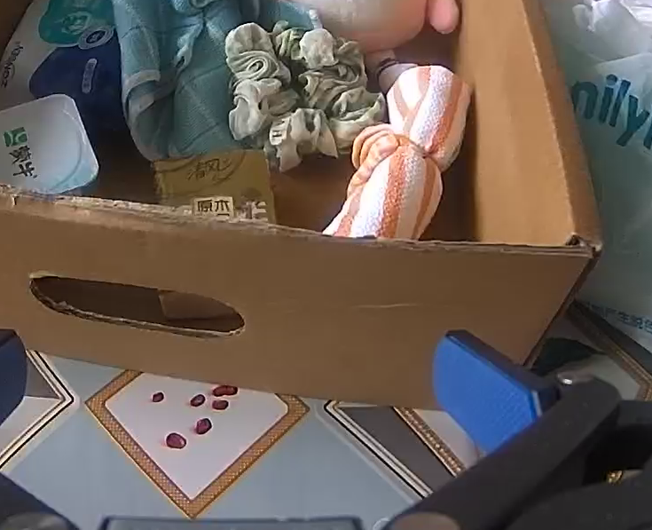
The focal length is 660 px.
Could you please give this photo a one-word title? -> Box
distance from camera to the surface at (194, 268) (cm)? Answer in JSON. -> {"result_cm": 20.1}
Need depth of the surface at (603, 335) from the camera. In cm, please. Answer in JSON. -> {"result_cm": 30.3}
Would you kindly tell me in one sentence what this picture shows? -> An open cardboard box holding a scrunchie, a striped headband-like item, a blue-green cloth and other small items sits on a patterned surface, with parts of a gripper in the foreground.
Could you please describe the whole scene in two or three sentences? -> A brown cardboard box with a handle cutout holds various household items, including a pale green scrunchie, an orange and white striped fabric item, and a blue-green cloth. A few small dark red pieces lie in front of it on a surface with a geometric pattern, and a pale plastic bag is on the right. Dark gripper parts, one with a blue pad, are visible at the bottom of the view.
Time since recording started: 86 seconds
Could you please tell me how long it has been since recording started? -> 86 seconds
